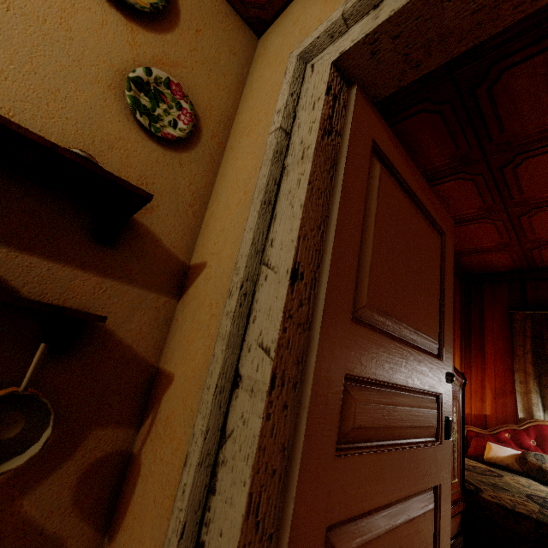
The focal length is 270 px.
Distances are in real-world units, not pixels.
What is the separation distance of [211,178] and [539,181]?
8.76 feet

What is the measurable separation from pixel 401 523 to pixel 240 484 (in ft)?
2.36

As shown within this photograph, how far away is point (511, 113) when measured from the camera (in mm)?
1775

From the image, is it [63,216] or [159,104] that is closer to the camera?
[63,216]

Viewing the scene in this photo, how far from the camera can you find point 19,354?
84 centimetres

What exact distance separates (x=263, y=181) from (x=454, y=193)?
2.46 metres

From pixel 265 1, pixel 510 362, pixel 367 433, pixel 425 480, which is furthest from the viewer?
pixel 510 362

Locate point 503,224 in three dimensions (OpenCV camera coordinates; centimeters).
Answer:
(241, -52, 288)

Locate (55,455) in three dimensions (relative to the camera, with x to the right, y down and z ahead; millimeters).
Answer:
(-697, 579, 873)

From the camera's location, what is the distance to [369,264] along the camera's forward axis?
0.93 m

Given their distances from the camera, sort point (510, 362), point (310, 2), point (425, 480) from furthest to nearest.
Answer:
1. point (510, 362)
2. point (310, 2)
3. point (425, 480)

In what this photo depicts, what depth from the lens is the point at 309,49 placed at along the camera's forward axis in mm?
1026

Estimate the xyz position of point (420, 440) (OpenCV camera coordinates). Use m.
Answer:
(0.61, 0.69, 1.13)

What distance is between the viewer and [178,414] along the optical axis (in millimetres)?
872

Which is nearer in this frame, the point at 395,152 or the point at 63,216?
the point at 63,216

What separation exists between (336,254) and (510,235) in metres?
3.31

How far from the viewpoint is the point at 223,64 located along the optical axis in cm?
145

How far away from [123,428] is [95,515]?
0.27m

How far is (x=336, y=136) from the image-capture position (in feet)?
3.02

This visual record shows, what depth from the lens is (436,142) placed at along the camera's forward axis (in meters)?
2.09

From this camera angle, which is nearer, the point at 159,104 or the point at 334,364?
the point at 334,364

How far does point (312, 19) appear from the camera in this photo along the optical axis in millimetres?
1178

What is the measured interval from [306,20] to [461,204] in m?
2.30
